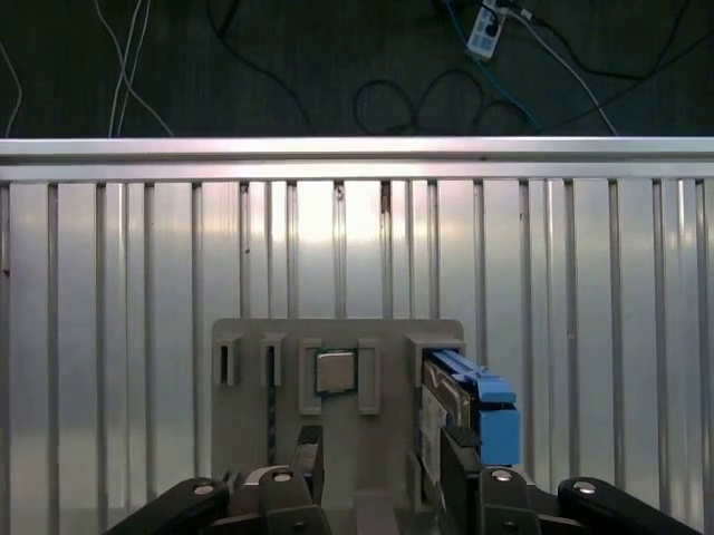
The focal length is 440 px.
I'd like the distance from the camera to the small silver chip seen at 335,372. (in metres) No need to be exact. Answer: 0.35 metres
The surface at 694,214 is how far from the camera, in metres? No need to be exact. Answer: 0.39 metres
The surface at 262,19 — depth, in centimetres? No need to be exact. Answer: 122 centimetres
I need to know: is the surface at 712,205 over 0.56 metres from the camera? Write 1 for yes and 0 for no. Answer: 0
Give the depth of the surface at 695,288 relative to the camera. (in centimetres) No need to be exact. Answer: 38 centimetres
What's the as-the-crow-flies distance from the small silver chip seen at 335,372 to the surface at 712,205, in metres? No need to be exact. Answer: 0.36 metres
